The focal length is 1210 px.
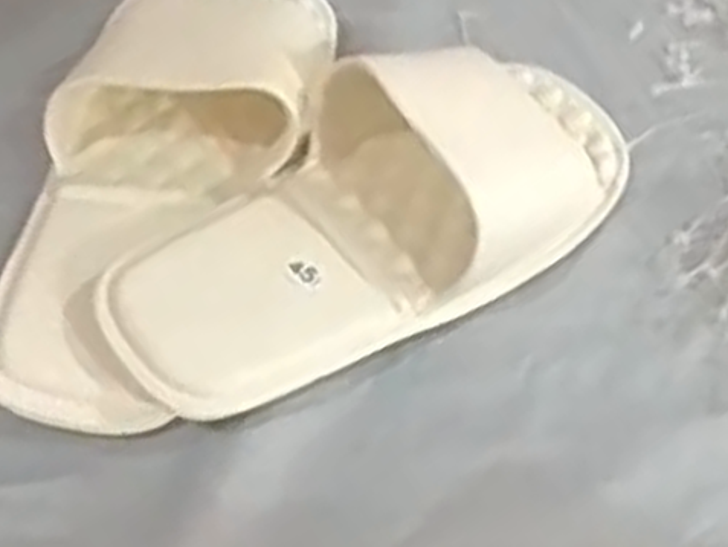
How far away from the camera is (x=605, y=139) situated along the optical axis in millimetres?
504

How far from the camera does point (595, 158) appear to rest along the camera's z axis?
0.49 metres

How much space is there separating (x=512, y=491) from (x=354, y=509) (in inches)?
2.13

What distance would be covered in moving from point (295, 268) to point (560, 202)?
111 millimetres

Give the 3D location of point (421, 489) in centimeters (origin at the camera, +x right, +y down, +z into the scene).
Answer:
(2.0, 7.3, 40.4)

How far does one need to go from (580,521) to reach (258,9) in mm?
258

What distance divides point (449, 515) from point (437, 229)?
0.11 m

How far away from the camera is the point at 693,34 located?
561 mm

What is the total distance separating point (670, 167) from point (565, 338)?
10.2 cm

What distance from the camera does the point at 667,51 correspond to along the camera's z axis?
554 millimetres

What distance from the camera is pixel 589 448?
42.0 cm

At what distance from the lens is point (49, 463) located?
407 mm

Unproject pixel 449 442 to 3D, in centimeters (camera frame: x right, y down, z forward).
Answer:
(3.0, 5.9, 41.7)

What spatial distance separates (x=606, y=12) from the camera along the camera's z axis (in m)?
0.57

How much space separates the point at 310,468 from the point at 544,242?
0.13 m

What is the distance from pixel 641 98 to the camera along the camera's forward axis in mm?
531

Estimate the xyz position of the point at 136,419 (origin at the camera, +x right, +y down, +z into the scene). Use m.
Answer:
(-0.077, 0.050, 0.413)

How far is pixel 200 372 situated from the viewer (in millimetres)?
413
